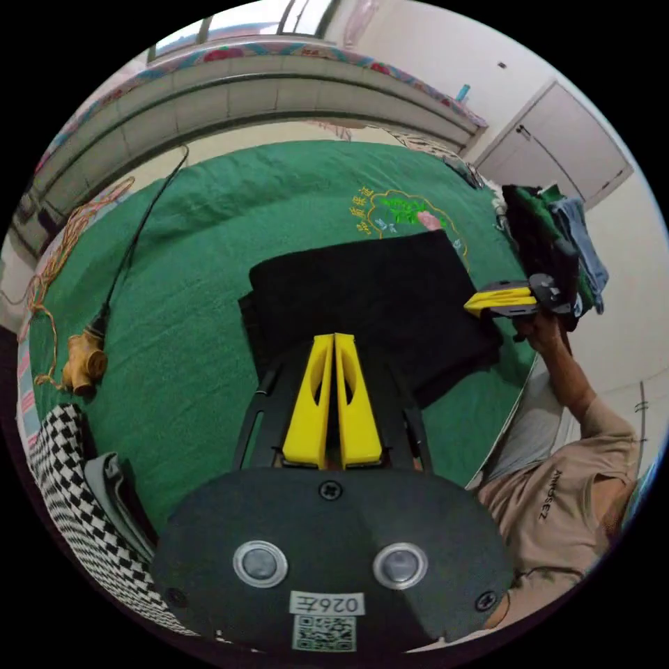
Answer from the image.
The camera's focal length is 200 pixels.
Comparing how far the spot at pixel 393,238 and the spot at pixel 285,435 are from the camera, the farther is the spot at pixel 393,238.
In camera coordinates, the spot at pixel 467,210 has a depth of 15.8 inches.
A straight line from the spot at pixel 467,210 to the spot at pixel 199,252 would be 24.5 inches long.
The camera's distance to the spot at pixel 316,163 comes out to 11.0 inches.
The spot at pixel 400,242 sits 10.4 inches from the camera.
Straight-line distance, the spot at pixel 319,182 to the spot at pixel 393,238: 6.6 inches.
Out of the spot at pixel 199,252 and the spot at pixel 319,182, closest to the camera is the spot at pixel 199,252.
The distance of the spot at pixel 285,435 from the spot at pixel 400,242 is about 11.4 inches.
